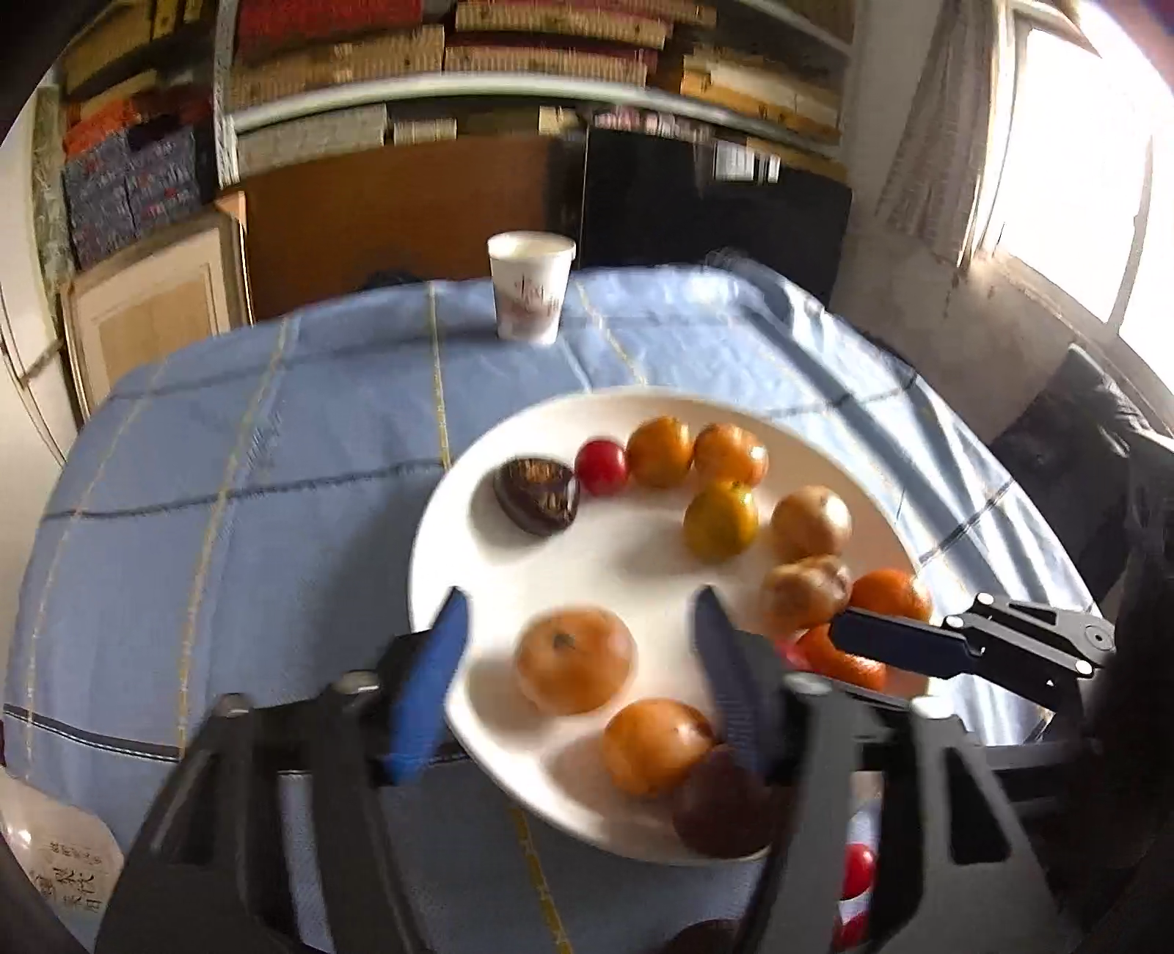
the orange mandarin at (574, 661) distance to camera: 0.15 m
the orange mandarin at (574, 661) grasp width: 0.04 m
